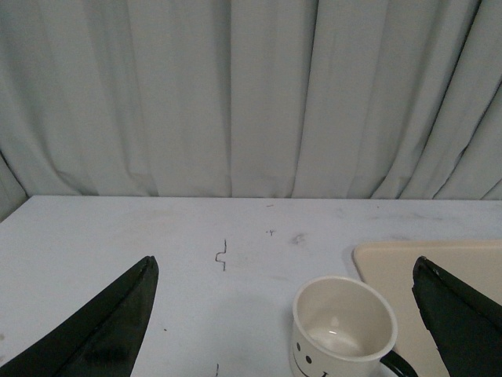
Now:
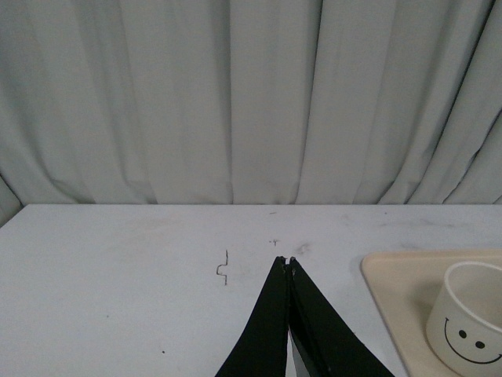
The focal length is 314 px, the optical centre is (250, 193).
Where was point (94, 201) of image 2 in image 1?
[97, 193]
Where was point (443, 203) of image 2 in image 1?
[433, 198]
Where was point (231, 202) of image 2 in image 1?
[230, 195]
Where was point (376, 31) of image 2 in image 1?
[369, 32]
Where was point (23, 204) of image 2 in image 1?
[29, 195]
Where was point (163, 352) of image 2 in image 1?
[165, 330]
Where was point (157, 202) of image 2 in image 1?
[158, 194]
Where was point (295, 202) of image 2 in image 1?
[291, 196]
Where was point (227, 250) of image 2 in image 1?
[225, 240]
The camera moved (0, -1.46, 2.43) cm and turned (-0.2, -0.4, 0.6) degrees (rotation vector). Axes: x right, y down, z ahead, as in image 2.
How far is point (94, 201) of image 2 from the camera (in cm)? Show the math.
Match in image 1: (97, 193)
Lens distortion: small
Corrected for the turn = (97, 193) rotated by (0.2, 0.4, -0.6) degrees = (100, 193)
Shift in y = 193 - 201 = -8 px, too small to triangulate
Depth by eye ≈ 60.4 cm
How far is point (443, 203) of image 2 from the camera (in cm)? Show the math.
Match in image 1: (433, 198)
Lens distortion: small
Corrected for the turn = (433, 198) rotated by (0.2, 0.4, -0.6) degrees = (436, 195)
Shift in y = 195 - 203 = -8 px, too small to triangulate
Depth by eye ≈ 60.3 cm
